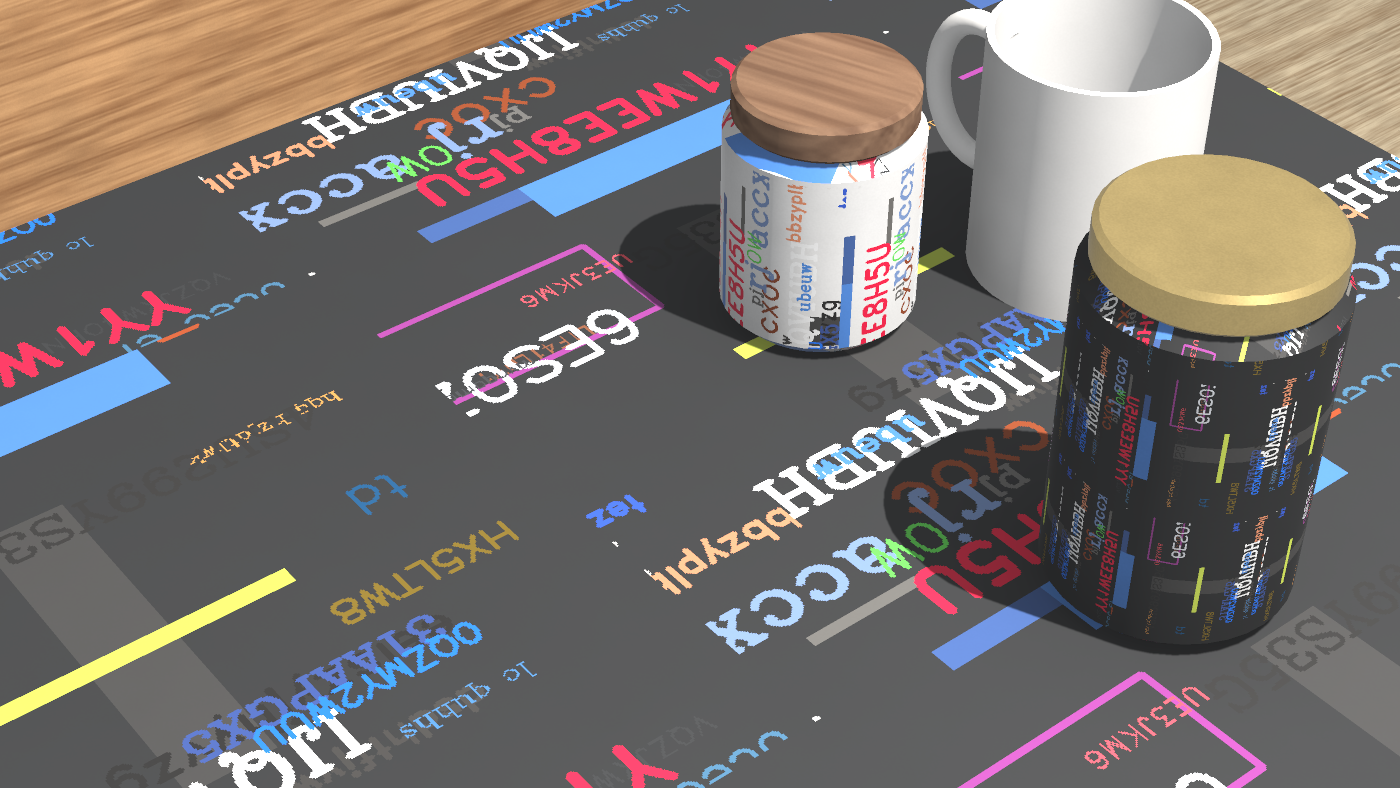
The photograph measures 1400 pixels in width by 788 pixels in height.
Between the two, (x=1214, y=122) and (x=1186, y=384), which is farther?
(x=1214, y=122)

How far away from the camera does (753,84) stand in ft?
2.82

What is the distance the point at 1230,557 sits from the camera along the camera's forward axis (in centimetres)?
74.9

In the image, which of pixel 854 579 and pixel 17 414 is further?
pixel 17 414

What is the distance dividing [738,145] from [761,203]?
0.88 inches

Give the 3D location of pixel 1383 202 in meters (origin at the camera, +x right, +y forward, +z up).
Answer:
(0.280, 0.980, 0.078)

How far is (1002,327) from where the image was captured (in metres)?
0.91

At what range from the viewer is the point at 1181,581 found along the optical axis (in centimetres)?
75.5

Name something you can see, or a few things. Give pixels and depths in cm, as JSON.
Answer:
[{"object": "jar", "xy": [822, 191], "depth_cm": 84.7}]

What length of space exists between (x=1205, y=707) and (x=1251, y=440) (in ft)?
0.31

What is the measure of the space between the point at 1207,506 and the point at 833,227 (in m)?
0.19

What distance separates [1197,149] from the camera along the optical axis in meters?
0.89

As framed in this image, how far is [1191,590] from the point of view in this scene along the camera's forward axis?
757mm

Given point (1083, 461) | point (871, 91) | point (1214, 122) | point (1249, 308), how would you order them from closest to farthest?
1. point (1249, 308)
2. point (1083, 461)
3. point (871, 91)
4. point (1214, 122)

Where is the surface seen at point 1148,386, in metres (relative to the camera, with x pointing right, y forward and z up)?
(0.134, 0.714, 0.002)

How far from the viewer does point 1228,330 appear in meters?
0.70

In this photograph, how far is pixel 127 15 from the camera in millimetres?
1196

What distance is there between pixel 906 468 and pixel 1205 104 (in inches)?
6.93
